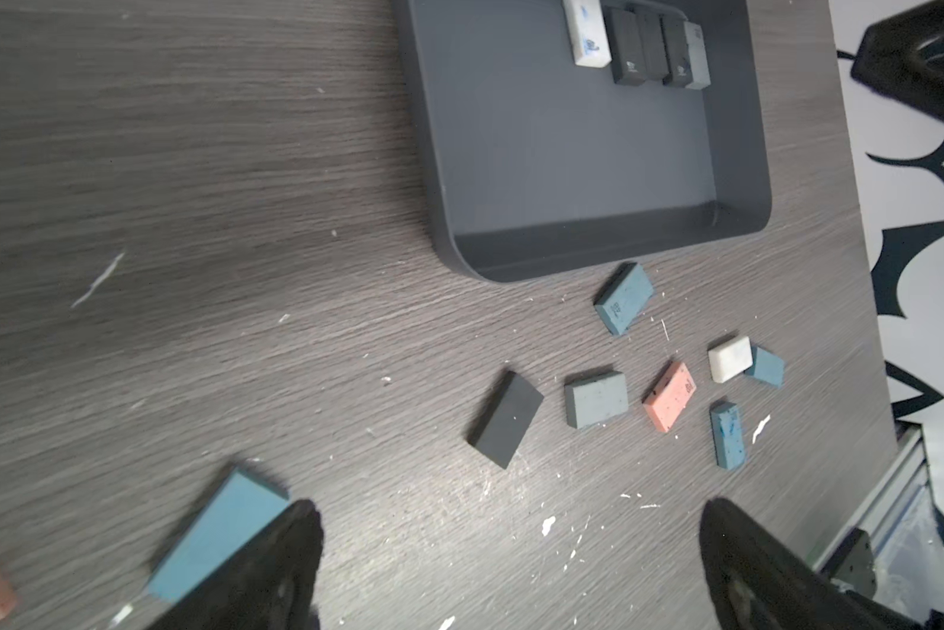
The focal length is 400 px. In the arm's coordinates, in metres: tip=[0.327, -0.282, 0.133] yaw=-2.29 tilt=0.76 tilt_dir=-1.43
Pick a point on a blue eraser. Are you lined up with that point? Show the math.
Blue eraser: at (221, 538)
Spot straight below the gripper: (378, 429)
Gap right in the picture ≈ -0.061 m
Gap up in the picture ≈ -0.032 m
Picture right, in the arm's axes = (cos(yaw), sin(yaw)) = (cos(-2.29), sin(-2.29)) = (-0.659, -0.752)
Picture up, in the arm's axes = (-sin(yaw), cos(yaw)) = (0.752, -0.659)
Move = gap right × picture right + gap up × picture up = -0.061 × (-0.659, -0.752) + (-0.032) × (0.752, -0.659) = (0.016, 0.067) m
Target = tip + move = (0.327, -0.282) + (0.016, 0.067) = (0.343, -0.215) m
Distance to move = √(0.016² + 0.067²) = 0.069 m
Lined up (within 0.02 m)? 0.069 ≥ 0.02, so no
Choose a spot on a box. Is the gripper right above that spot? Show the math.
Box: at (570, 141)
Spot straight below the gripper: (378, 429)
Gap right in the picture ≈ 0.118 m
Gap up in the picture ≈ 0.161 m
Picture right, in the arm's axes = (cos(yaw), sin(yaw)) = (cos(-2.29), sin(-2.29)) = (-0.659, -0.752)
Picture up, in the arm's axes = (-sin(yaw), cos(yaw)) = (0.752, -0.659)
Move = gap right × picture right + gap up × picture up = 0.118 × (-0.659, -0.752) + 0.161 × (0.752, -0.659) = (0.043, -0.195) m
Target = tip + move = (0.327, -0.282) + (0.043, -0.195) = (0.370, -0.477) m
Distance to move = √(0.043² + (-0.195)²) = 0.200 m
Lined up (within 0.02 m)? 0.200 ≥ 0.02, so no
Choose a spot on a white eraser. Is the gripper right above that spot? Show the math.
White eraser: at (586, 28)
Spot straight below the gripper: (378, 429)
Gap right in the picture ≈ 0.121 m
Gap up in the picture ≈ 0.227 m
Picture right, in the arm's axes = (cos(yaw), sin(yaw)) = (cos(-2.29), sin(-2.29)) = (-0.659, -0.752)
Picture up, in the arm's axes = (-sin(yaw), cos(yaw)) = (0.752, -0.659)
Move = gap right × picture right + gap up × picture up = 0.121 × (-0.659, -0.752) + 0.227 × (0.752, -0.659) = (0.091, -0.241) m
Target = tip + move = (0.327, -0.282) + (0.091, -0.241) = (0.418, -0.523) m
Distance to move = √(0.091² + (-0.241)²) = 0.258 m
Lined up (within 0.02 m)? 0.258 ≥ 0.02, so no
